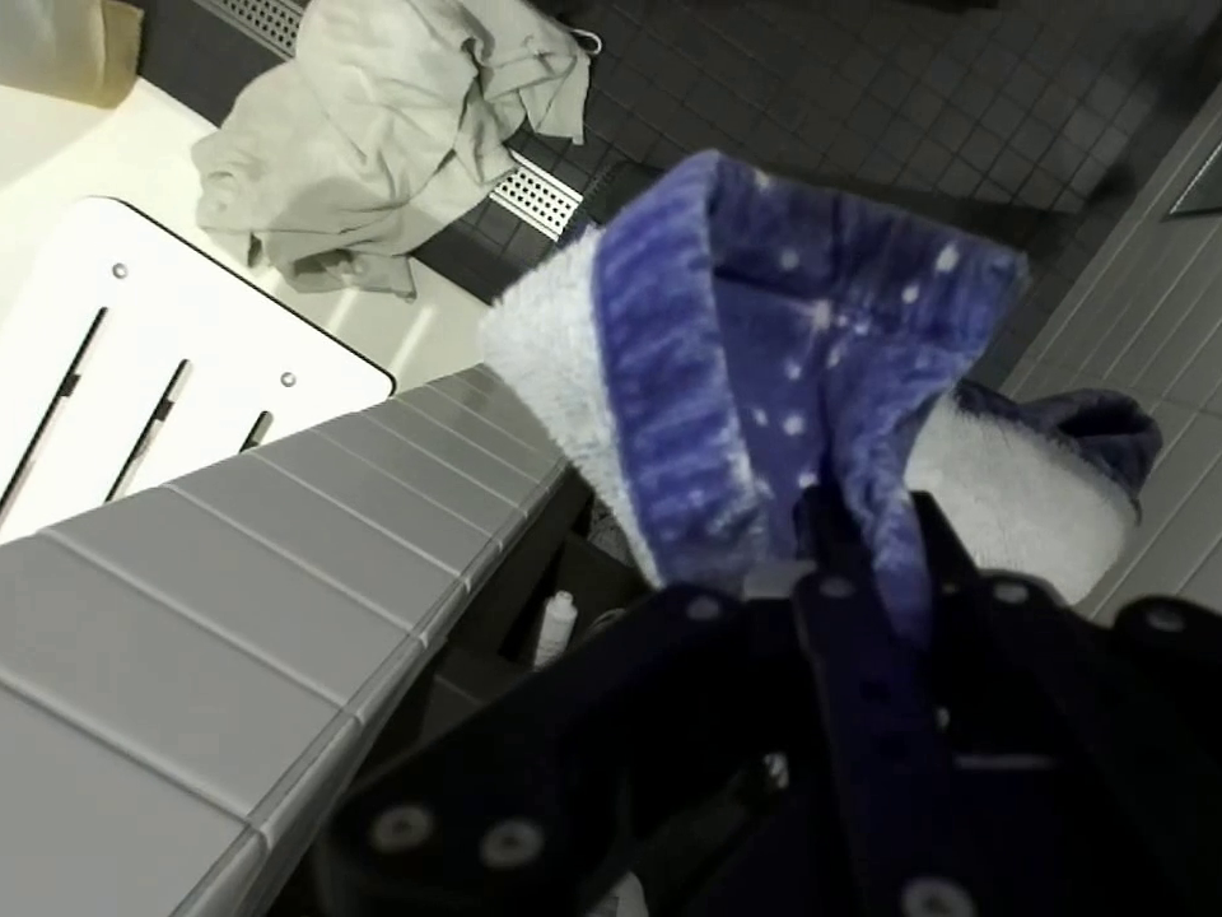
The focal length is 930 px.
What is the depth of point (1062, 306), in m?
1.355
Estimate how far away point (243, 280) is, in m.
0.847
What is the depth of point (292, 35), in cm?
132.1
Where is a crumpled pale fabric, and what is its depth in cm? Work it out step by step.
Location: (369, 139)
Edges: (291, 50), (479, 203)
Size in the image = √((479 - 291)² + (203 - 50)²) = 242 px
Physical size ≈ 33.2 cm
Depth = focal length · physical size / size in the image = 930 · 33.2 / 242 = 127.6 cm
